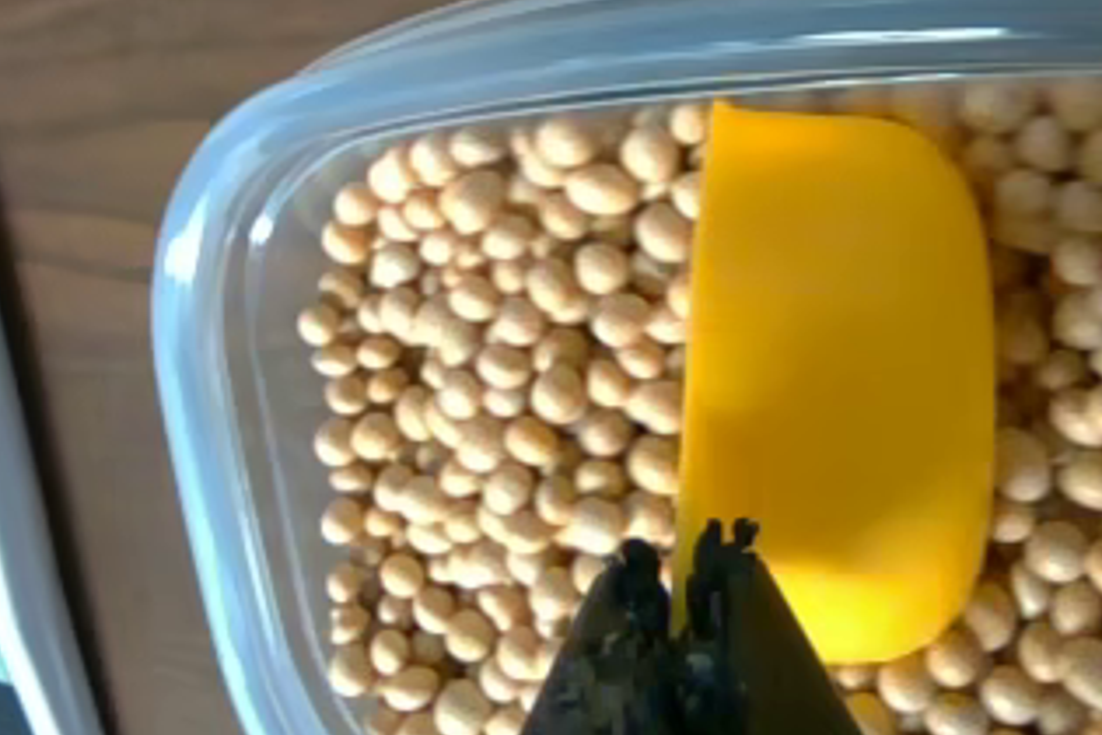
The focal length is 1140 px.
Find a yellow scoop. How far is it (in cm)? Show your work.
Pixel: (841, 285)
Edge pixels: (690, 378), (990, 395)
Size in the image = √((990 − 690)² + (395 − 378)²) = 300 px
True size ≈ 2.9 cm
Distance from the camera = focal length × true size / size in the image = 1140 × 2.9 / 300 = 11.0 cm
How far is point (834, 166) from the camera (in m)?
0.11
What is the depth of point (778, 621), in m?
0.08
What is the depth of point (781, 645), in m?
0.08
